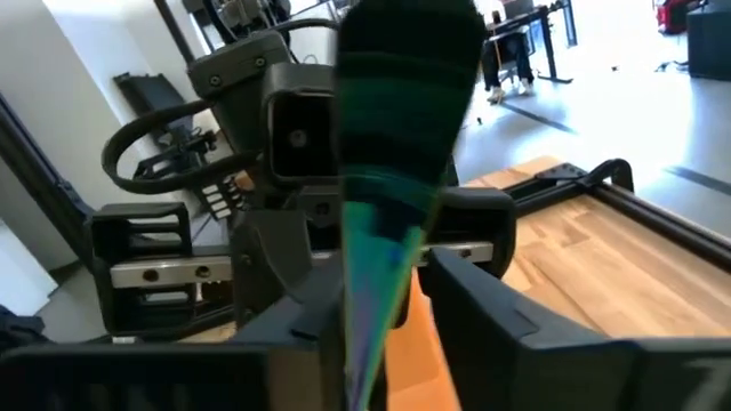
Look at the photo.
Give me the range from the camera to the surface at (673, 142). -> approximately 7.3 feet
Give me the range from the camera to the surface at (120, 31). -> approximately 12.6 feet
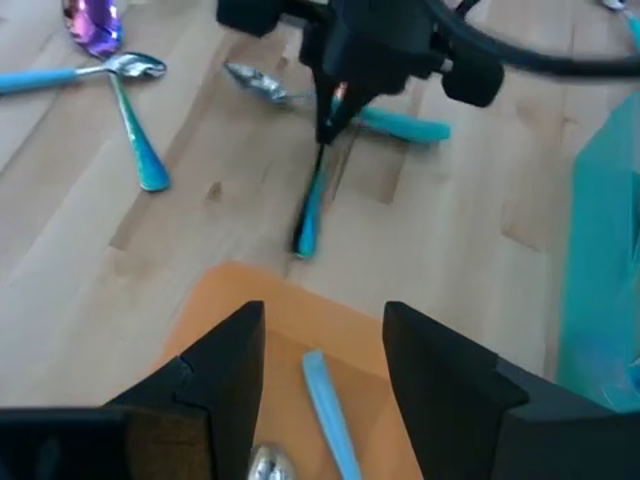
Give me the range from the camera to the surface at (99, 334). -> approximately 0.8 feet
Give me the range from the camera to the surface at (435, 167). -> approximately 1.2 feet
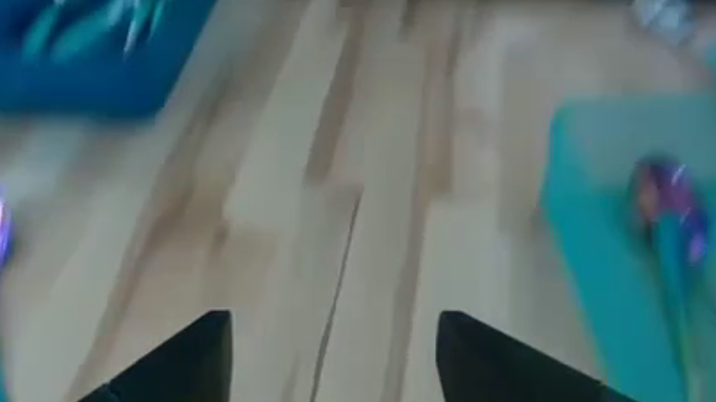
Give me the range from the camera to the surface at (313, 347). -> approximately 1.0 feet
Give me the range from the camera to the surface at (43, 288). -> approximately 1.1 feet
